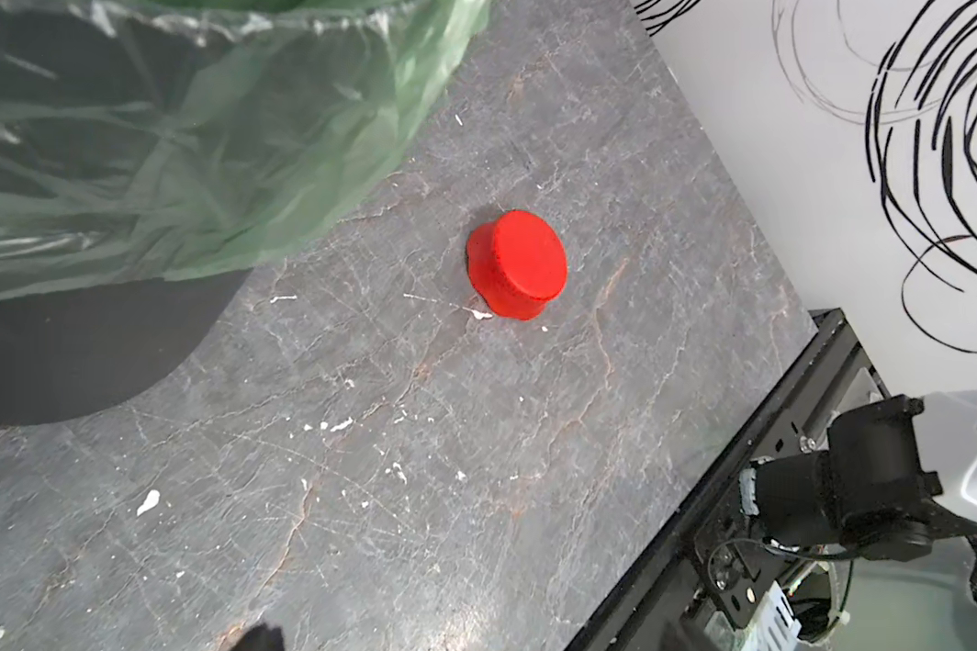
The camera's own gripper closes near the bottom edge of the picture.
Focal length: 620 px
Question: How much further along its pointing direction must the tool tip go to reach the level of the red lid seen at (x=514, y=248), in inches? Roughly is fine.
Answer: 13 inches

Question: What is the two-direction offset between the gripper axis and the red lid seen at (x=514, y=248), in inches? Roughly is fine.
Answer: right: 1 inch, then down: 3 inches

